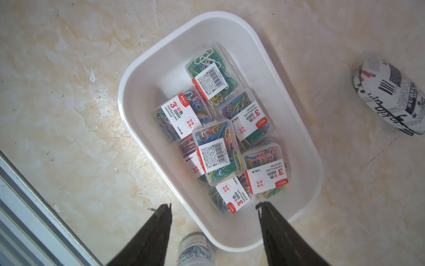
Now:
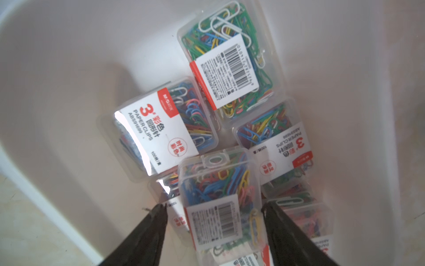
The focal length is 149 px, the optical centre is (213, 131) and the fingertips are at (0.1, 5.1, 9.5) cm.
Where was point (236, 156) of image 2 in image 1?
[221, 121]
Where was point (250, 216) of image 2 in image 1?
[233, 155]
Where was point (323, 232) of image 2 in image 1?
[277, 158]
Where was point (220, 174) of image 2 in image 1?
[213, 130]
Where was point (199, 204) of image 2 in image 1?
[204, 144]
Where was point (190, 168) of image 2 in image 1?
[197, 129]
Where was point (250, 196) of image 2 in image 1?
[232, 144]
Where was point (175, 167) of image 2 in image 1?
[190, 135]
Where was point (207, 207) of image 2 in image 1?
[208, 146]
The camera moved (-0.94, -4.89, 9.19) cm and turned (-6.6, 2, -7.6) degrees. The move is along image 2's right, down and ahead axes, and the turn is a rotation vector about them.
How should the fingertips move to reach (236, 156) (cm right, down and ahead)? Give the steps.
In image 1: (221, 121)
Lens distortion: small, but non-square pixels can throw off triangulation
Depth by eye ≈ 10.1 cm
Right of the camera = (x - centre x) × depth / focal length = (236 - 213) × 10.1 / 149 = 1.6 cm
Down from the camera = (y - centre y) × depth / focal length = (156 - 131) × 10.1 / 149 = 1.7 cm
Offset = (right, down, depth) - fingertips = (1.6, 1.7, 10.1) - (0.1, 5.1, 9.5) = (1.5, -3.4, 0.6) cm
Between the fingers? no
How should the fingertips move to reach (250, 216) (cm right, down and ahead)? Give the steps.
In image 1: (233, 155)
Lens distortion: small
With the camera's turn undone = (233, 155) rotated by (6.6, -2, 7.6) degrees = (225, 140)
Shift in y = 140 - 216 = -76 px
Pixels from centre = 140 - 131 = 9 px
Depth = (focal length × move down - pixels from centre × move ahead) / shift = (149 × (-4.89) - 9 × 9.19) / (-76) = (-728.61 - 82.71) / (-76) = -811.32 / (-76) = 10.7 cm
Right of the camera ≈ 2.6 cm
Down from the camera ≈ 5.7 cm
Offset = (right, down, depth) - fingertips = (2.6, 5.7, 10.7) - (0.1, 5.1, 9.5) = (2.5, 0.6, 1.2) cm
Between the fingers? maybe
